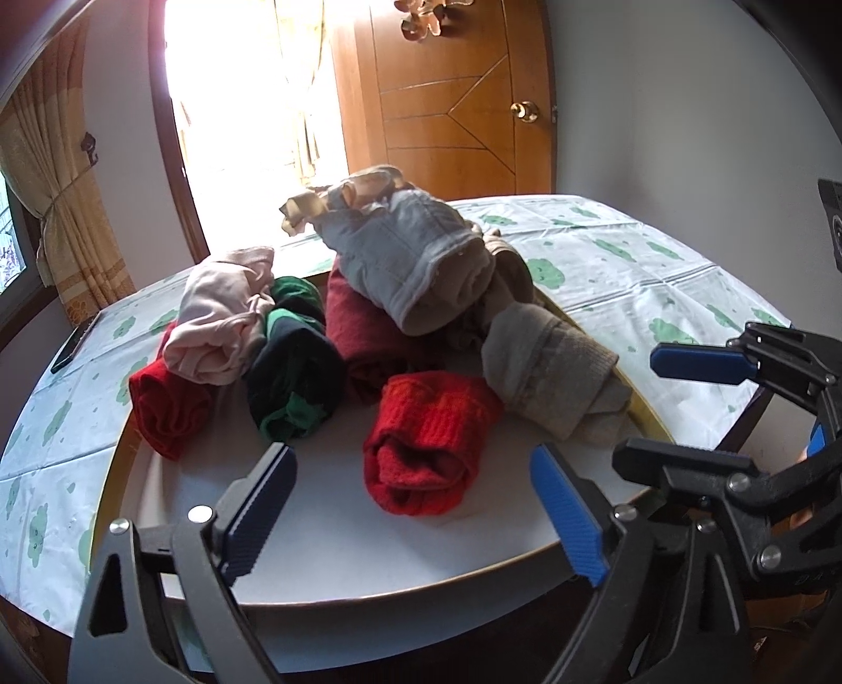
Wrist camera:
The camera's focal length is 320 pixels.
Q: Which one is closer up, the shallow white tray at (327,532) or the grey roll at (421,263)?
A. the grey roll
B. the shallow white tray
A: B
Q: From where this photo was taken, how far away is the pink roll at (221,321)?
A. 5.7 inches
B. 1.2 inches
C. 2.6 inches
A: A
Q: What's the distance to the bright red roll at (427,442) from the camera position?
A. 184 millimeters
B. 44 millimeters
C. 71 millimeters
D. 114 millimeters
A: D
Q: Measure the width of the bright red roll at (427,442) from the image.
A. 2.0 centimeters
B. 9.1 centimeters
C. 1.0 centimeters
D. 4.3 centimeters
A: D
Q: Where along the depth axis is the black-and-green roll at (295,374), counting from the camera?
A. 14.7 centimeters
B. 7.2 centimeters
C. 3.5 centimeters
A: A
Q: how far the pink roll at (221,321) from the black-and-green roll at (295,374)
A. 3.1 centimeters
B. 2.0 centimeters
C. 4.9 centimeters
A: C
